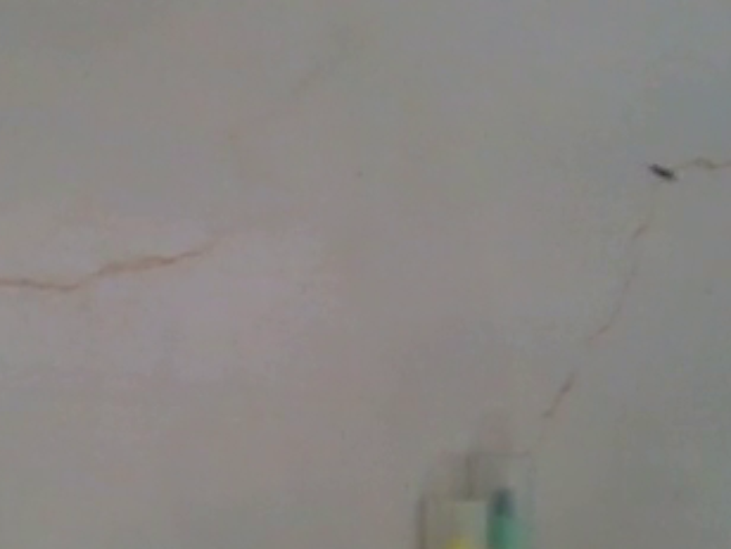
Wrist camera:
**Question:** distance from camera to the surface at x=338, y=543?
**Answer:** 22.2 centimetres

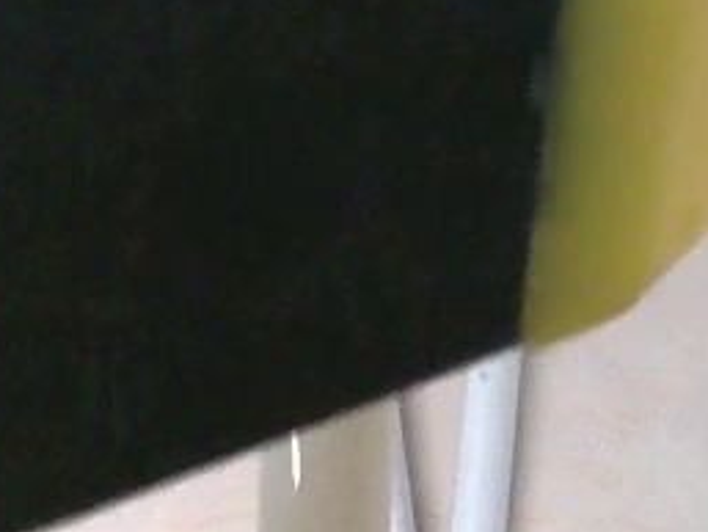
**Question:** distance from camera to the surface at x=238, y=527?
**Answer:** 21.7 centimetres

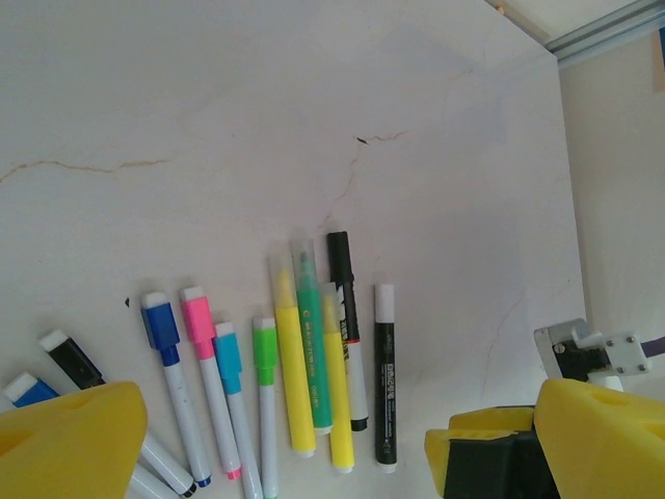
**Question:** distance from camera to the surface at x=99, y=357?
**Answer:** 20.4 centimetres

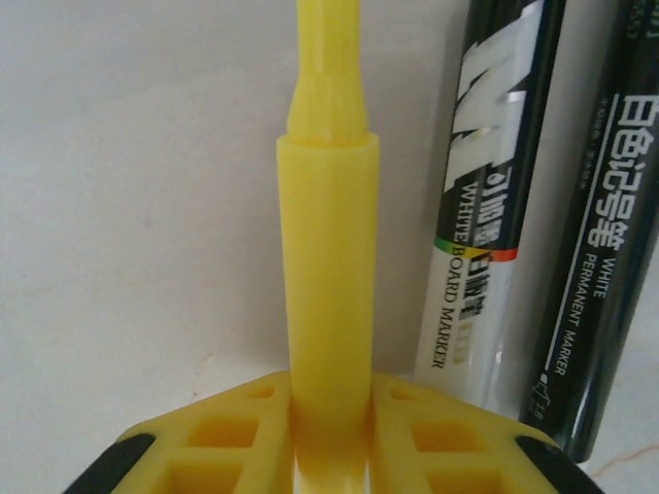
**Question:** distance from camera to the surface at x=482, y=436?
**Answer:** 6.4 centimetres

